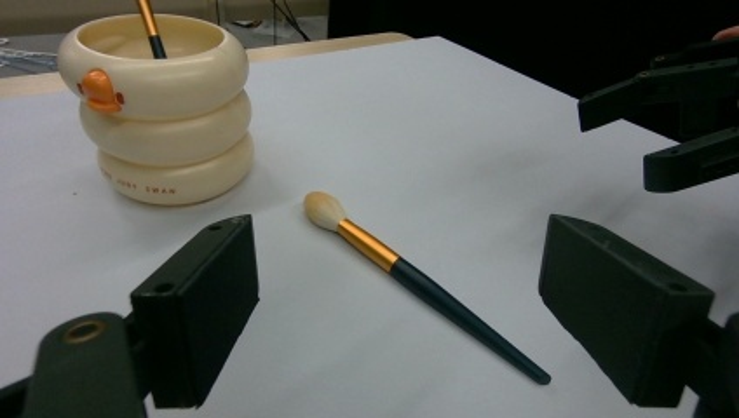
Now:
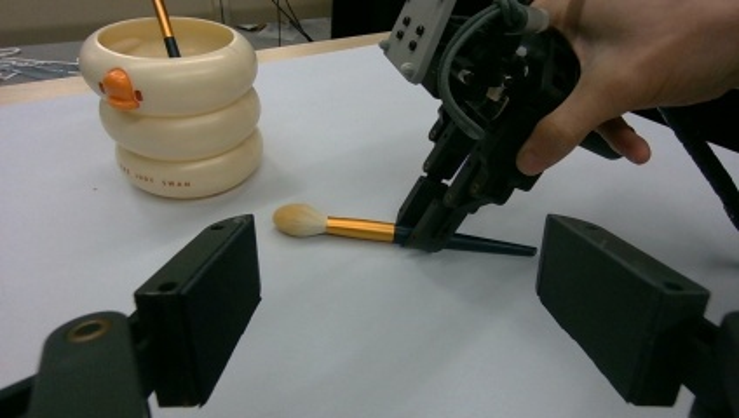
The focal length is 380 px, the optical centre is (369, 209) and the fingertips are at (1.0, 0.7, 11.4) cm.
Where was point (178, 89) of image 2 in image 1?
[163, 92]
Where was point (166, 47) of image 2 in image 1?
[151, 48]
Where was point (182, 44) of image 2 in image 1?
[168, 44]
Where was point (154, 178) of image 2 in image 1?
[137, 184]
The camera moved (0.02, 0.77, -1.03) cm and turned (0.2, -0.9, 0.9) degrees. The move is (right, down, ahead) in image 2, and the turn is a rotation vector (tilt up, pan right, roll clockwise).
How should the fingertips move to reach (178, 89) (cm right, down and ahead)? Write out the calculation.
Same point in image 1: (163, 92)
Lens distortion: small
With the camera's turn undone = (163, 92) rotated by (-0.2, 0.9, -0.9) degrees = (169, 98)
Disparity in x = 169 - 178 = -9 px, too small to triangulate
Depth by eye ≈ 21.4 cm
Right of the camera = (x - centre x) * depth / focal length = (178 - 369) * 21.4 / 380 = -10.8 cm
Down from the camera = (y - centre y) * depth / focal length = (89 - 209) * 21.4 / 380 = -6.8 cm
From the fingertips = (right, down, depth) - fingertips = (-10.8, -6.8, 21.4) - (1.0, 0.7, 11.4) = (-11.8, -7.5, 10.0) cm
Would closing now pinch that exact spot? no
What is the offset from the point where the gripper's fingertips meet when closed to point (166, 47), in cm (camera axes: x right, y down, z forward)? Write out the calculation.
Same point in image 1: (151, 48)
Lens distortion: small
With the camera's turn undone = (151, 48) rotated by (-0.2, 0.9, -0.9) degrees = (157, 54)
Disparity in x = 157 - 166 = -9 px, too small to triangulate
Depth by eye ≈ 25.8 cm
Right of the camera ≈ -13.9 cm
Down from the camera ≈ -11.1 cm
From the fingertips = (right, down, depth) - fingertips = (-13.9, -11.1, 25.8) - (1.0, 0.7, 11.4) = (-14.9, -11.8, 14.4) cm
Would closing now pinch that exact spot? no
